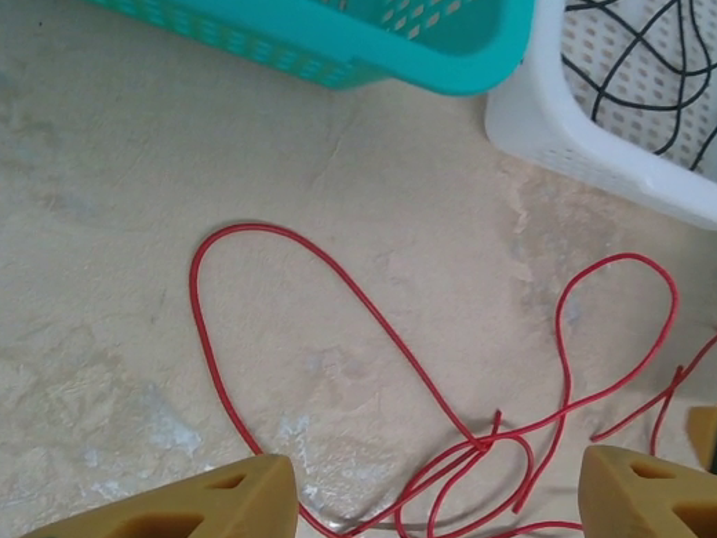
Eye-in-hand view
With the gripper as reference, the white basket at (641, 175) sits to the right.
In the gripper frame, the vertical correction needed to align with the white basket at (641, 175) is 0.5 inches up.
The gripper's remaining advance to be level with the white basket at (641, 175) is 5.6 inches.
